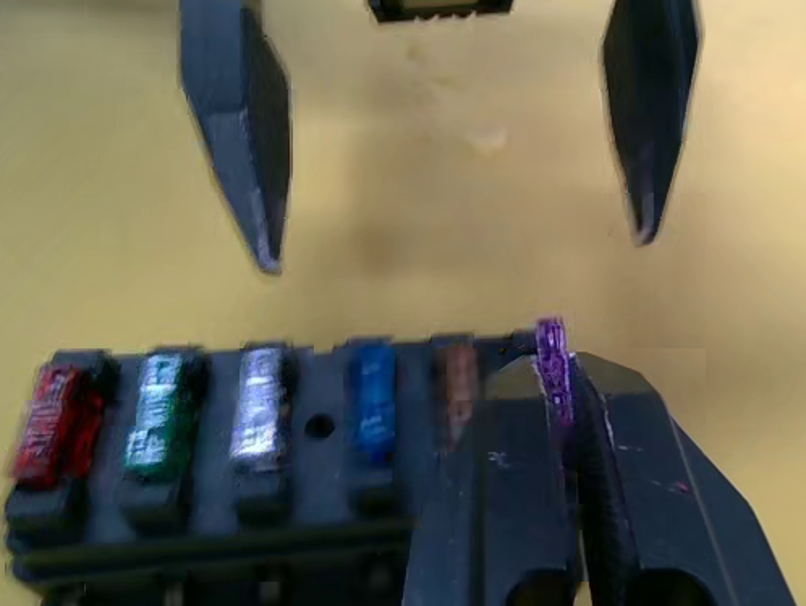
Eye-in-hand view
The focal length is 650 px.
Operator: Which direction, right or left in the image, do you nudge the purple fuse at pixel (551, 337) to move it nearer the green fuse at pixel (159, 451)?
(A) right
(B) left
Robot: (B)
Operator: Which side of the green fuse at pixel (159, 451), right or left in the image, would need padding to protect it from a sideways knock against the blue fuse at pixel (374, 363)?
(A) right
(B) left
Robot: (A)
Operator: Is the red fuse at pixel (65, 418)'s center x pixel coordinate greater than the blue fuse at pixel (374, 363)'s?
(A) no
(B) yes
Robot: (A)
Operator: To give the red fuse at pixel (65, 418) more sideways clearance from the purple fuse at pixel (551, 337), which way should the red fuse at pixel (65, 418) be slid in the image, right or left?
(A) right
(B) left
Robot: (B)
